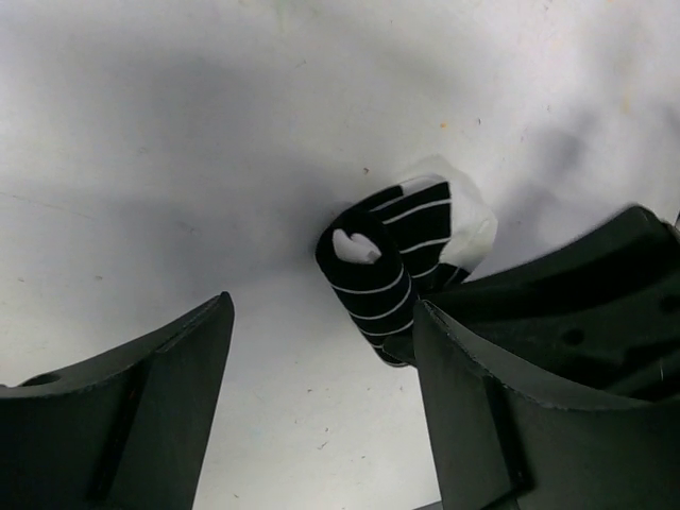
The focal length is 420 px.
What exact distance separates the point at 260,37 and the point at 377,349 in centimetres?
14.5

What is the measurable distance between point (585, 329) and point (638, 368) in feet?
0.078

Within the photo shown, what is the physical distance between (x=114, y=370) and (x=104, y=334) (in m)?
0.091

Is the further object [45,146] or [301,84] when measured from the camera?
[301,84]

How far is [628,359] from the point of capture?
15.6cm

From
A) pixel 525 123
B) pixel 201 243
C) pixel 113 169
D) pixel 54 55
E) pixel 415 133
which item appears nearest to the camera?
pixel 54 55

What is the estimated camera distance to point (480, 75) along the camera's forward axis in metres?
0.185

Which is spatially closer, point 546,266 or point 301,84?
point 301,84

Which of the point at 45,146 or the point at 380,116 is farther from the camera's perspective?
the point at 380,116

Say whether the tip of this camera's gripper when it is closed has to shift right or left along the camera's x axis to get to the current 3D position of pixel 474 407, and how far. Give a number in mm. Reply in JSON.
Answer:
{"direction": "right", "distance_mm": 33}

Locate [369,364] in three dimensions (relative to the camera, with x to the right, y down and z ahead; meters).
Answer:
(0.018, 0.064, 0.248)

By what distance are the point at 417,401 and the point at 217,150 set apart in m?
0.227

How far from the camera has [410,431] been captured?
31.2 centimetres

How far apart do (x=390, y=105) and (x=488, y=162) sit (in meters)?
0.072

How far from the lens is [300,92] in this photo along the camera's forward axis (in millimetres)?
150

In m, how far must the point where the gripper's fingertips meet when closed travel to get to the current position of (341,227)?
0.046

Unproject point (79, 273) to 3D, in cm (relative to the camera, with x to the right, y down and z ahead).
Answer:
(-9.0, 0.6, 14.3)

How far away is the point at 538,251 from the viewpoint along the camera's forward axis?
0.278m

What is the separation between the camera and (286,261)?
183 millimetres

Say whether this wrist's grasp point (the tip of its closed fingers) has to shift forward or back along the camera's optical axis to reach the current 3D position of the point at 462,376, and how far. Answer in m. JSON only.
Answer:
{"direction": "back", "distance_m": 0.060}

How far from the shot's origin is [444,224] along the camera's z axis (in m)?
0.191

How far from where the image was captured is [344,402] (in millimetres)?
255

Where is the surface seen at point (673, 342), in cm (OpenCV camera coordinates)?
(11.9, 3.0, 14.6)

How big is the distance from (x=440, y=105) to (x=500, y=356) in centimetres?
12.7

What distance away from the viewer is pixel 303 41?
0.465 feet

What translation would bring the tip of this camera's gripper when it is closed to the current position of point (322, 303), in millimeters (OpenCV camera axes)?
(-2, 5, 56)

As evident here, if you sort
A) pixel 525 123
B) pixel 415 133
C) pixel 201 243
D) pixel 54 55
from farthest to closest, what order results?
pixel 525 123 > pixel 415 133 > pixel 201 243 > pixel 54 55
